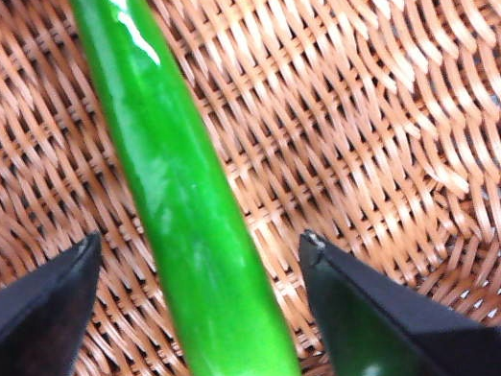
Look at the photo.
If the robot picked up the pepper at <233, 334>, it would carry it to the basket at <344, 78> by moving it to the right in the frame.
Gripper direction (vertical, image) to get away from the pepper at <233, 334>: up.
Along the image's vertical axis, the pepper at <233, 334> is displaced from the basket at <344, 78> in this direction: down.
